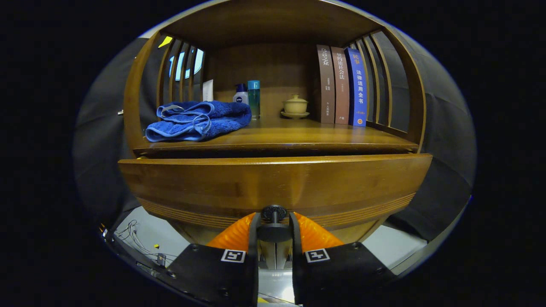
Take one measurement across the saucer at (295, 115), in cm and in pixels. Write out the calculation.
True size ~ 7.5 cm
Opposite edges: (282, 115), (308, 115)
Apparent size = 308 - 282 = 26 px
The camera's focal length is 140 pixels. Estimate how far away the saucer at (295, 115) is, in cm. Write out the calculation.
Depth = focal length * true size / apparent size = 140 * 7.5 / 26 = 40.4 cm
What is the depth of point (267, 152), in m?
0.155
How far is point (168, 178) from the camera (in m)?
0.124
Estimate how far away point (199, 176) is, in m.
0.123
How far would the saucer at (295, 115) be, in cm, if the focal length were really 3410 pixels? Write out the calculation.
Depth = focal length * true size / apparent size = 3410 * 7.5 / 26 = 983.7 cm
